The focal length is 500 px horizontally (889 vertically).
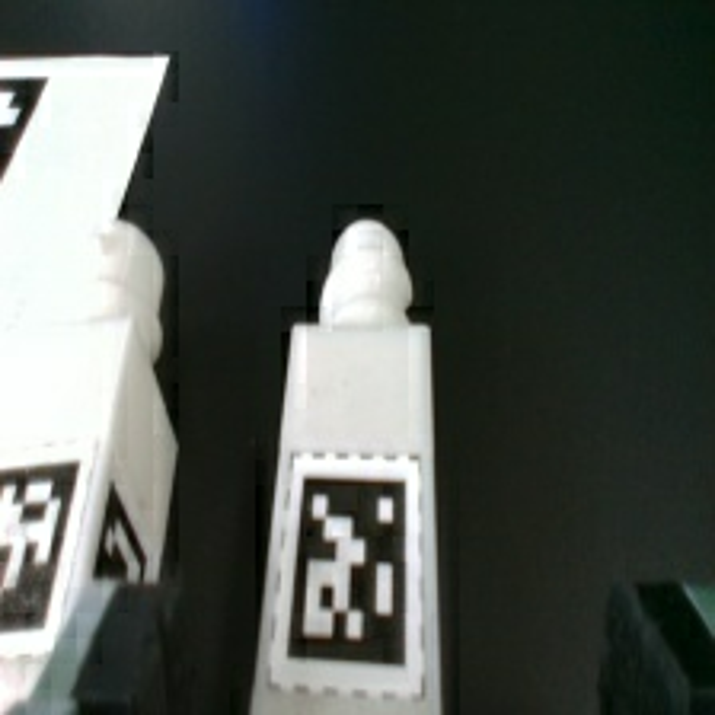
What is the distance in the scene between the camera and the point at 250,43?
213mm

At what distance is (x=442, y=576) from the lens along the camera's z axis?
121mm

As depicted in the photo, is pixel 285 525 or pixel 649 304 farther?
pixel 649 304

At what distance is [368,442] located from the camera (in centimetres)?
10.0

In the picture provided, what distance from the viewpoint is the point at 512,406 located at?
5.45 inches

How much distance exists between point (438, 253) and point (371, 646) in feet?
0.302

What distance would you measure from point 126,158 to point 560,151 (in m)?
0.157

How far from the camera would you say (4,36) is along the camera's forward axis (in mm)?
226

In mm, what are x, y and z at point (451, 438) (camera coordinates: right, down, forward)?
(24, 13, 136)

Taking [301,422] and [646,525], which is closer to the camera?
[301,422]

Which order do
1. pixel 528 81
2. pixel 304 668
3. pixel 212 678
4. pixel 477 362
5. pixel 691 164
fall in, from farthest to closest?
pixel 528 81 > pixel 691 164 > pixel 477 362 > pixel 212 678 > pixel 304 668

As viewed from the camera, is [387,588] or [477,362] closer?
[387,588]

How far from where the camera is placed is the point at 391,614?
8.7 cm

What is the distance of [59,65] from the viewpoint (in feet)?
0.702

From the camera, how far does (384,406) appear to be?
103mm

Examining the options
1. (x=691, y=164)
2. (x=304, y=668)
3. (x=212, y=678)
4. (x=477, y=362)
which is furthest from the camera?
(x=691, y=164)

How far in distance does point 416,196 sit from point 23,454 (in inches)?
4.71

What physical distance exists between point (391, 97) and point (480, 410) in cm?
8.8

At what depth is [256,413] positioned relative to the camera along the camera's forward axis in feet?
0.465

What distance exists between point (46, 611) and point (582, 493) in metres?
0.118

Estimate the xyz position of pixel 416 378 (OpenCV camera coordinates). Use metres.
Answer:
(0.011, 0.003, 0.105)

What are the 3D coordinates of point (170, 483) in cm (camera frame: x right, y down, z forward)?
(-5.0, 1.9, 13.2)

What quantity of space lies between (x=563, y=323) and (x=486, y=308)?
0.022 metres
